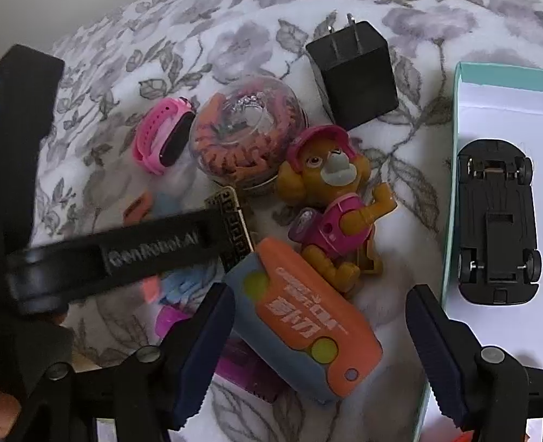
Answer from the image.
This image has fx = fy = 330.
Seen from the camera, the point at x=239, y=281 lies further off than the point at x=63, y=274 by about 4.8 centimetres.
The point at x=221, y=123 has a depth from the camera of 18.7 centimetres.
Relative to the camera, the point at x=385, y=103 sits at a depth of 17.3 centimetres.
